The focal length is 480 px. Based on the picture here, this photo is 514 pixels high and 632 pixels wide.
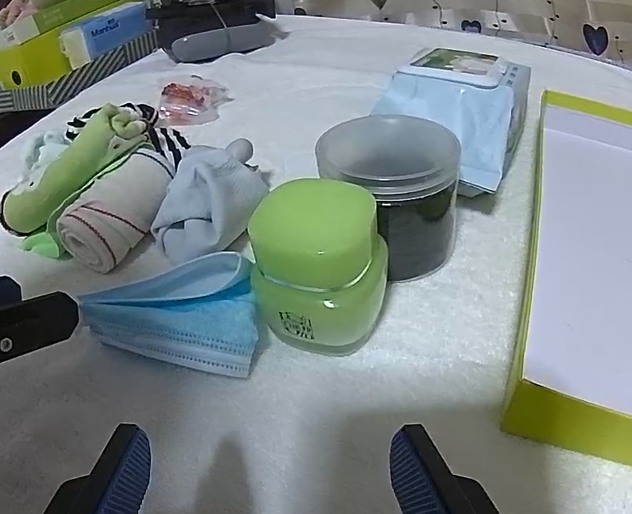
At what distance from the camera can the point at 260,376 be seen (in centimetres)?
19.9

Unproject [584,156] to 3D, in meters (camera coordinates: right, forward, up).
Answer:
(0.201, 0.314, 0.079)

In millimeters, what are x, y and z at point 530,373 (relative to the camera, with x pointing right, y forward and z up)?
(92, 186, -46)

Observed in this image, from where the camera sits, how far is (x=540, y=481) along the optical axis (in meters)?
0.15

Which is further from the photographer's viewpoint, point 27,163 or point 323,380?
point 27,163

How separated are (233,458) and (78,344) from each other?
0.11 meters

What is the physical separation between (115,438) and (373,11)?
2.599ft

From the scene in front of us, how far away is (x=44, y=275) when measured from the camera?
26.9cm

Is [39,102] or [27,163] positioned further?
[39,102]

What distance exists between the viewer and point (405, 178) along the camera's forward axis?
0.20 meters

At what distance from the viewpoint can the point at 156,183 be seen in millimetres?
271

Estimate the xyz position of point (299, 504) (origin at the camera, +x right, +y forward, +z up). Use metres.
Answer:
(-0.004, 0.154, -0.087)

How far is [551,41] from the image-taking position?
2.259 feet

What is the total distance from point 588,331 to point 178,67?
0.54m

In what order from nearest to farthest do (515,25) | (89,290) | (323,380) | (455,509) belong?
(455,509), (323,380), (89,290), (515,25)

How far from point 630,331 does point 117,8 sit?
77.0 centimetres

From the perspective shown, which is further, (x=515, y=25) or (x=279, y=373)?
(x=515, y=25)

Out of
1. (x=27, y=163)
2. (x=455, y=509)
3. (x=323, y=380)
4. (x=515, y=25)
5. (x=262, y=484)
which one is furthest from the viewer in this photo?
(x=515, y=25)

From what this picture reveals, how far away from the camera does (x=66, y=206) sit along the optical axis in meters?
0.25

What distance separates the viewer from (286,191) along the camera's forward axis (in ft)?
0.65

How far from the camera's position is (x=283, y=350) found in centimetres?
20.9

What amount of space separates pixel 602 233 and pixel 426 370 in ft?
0.49

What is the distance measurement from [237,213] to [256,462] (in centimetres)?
13.3
